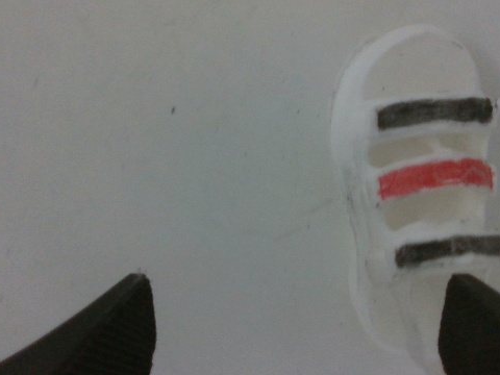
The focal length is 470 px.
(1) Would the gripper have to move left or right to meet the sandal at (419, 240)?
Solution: right
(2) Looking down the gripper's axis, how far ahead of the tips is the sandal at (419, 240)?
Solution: ~5.3cm
